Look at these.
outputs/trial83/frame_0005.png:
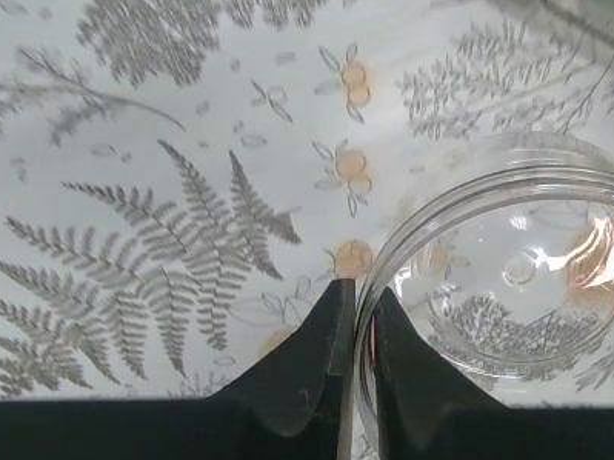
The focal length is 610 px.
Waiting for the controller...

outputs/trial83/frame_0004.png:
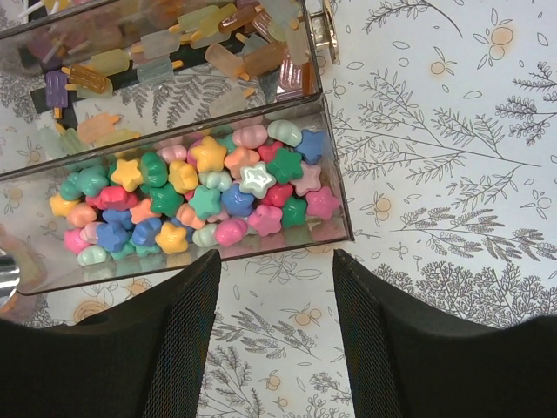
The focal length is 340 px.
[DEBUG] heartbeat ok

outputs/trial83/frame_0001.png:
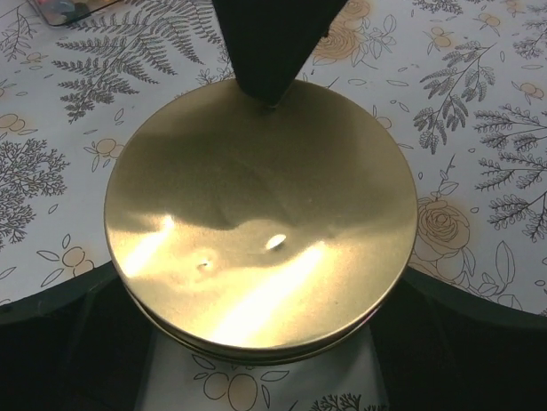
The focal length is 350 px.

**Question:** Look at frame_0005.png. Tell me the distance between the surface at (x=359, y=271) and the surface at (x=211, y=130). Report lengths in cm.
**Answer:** 8.9 cm

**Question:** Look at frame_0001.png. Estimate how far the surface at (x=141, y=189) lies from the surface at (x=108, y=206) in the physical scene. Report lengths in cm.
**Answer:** 0.9 cm

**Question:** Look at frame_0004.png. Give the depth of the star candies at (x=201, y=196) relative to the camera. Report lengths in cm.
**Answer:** 23.0 cm

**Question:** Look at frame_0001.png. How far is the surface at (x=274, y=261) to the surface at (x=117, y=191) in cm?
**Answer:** 4.5 cm

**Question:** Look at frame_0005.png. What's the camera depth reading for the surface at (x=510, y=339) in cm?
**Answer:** 19.2 cm

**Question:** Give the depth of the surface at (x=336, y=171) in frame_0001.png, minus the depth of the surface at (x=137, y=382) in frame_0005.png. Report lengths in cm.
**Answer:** -19.6 cm

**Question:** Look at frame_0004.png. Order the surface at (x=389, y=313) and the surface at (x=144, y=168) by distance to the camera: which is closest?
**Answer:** the surface at (x=389, y=313)

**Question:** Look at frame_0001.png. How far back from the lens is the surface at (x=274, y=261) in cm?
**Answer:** 8.3 cm

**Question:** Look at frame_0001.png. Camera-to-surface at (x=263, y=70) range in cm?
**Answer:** 9.1 cm

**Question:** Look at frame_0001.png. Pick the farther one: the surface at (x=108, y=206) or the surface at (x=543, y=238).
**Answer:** the surface at (x=543, y=238)

